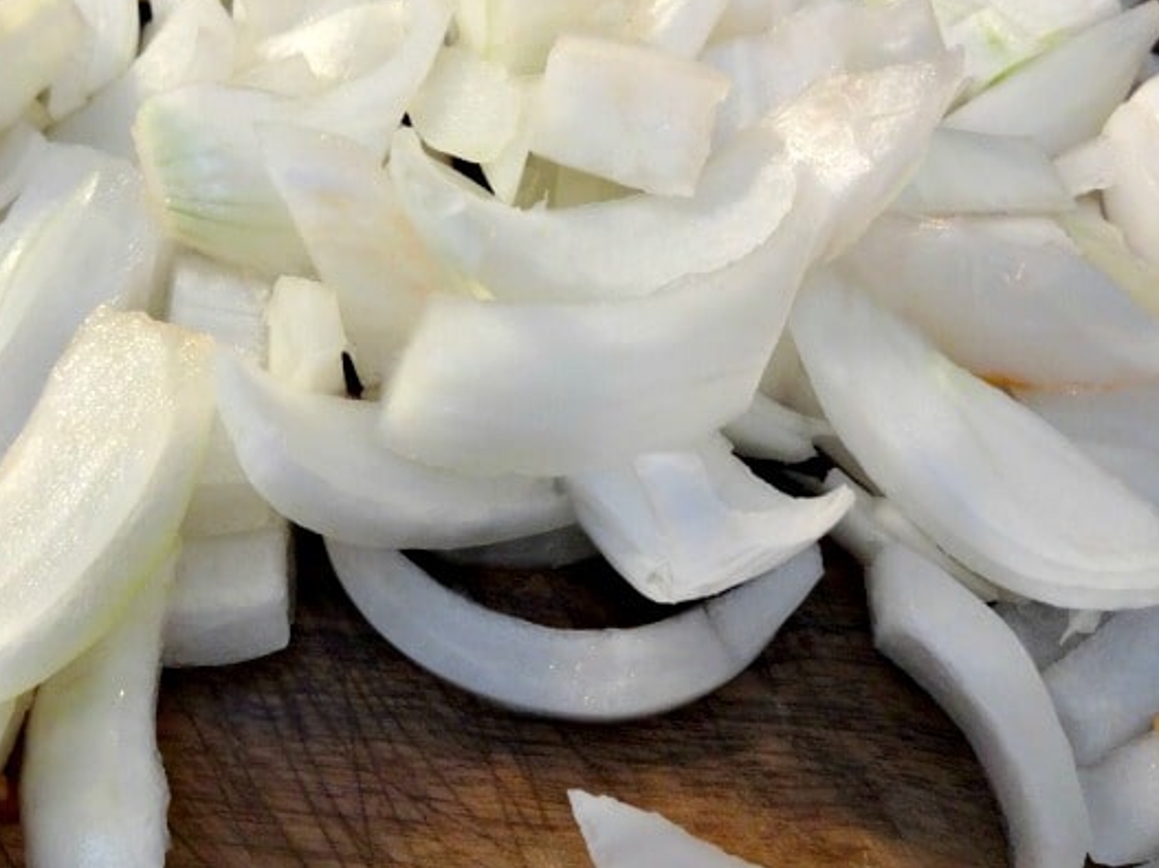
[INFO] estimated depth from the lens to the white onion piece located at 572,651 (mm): 260
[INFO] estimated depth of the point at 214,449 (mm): 261
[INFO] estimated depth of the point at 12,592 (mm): 248
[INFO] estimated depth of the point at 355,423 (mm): 262
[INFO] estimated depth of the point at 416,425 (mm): 256
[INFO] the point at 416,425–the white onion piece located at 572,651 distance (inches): 1.4
